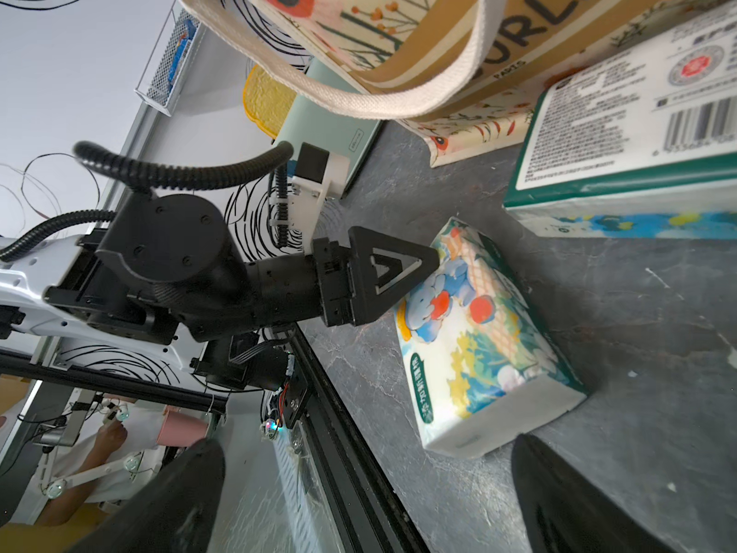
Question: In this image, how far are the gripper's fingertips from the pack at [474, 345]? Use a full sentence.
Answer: Distance from the claw tips to the pack at [474, 345] is estimated at 11.2 cm.

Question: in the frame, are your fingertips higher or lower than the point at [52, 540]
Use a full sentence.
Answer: The fingertips are higher in the frame.

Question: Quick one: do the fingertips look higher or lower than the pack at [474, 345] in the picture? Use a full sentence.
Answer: In the picture, the fingertips appear lower than the pack at [474, 345].

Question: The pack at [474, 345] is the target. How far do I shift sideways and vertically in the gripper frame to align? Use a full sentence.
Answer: The in-plane displacement from the gripper axis to the pack at [474, 345] amounts to 6.3 cm right and 3.0 cm down.

